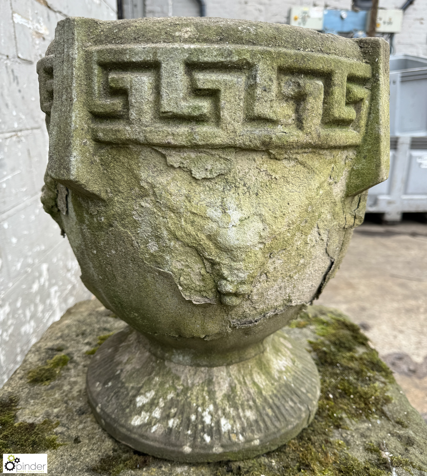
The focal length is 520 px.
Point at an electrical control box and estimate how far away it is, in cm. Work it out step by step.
Location: (388, 21)
Edges: (366, 24), (402, 19)
Size in pixels = sqrt((402 - 366)^2 + (24 - 19)^2) = 36 px
Physical size ≈ 16.1 cm
Distance from the camera = focal length * physical size / size in pixels = 520 * 16.1 / 36 = 232.6 cm
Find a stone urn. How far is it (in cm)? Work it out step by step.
Location: (207, 214)
Edges: (197, 461), (217, 21)
Size in pixels = sqrt((217 - 197)^2 + (461 - 21)^2) = 440 px
Physical size ≈ 51.5 cm
Distance from the camera = focal length * physical size / size in pixels = 520 * 51.5 / 440 = 60.9 cm
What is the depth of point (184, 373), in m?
0.744
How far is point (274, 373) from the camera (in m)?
0.781
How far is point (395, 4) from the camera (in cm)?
242.9
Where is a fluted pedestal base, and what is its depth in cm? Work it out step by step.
Location: (202, 400)
Edges: (88, 396), (315, 401)
Size in pixels = sqrt((315 - 88)^2 + (401 - 396)^2) = 227 px
Physical size ≈ 32.2 cm
Distance from the camera = focal length * physical size / size in pixels = 520 * 32.2 / 227 = 73.8 cm
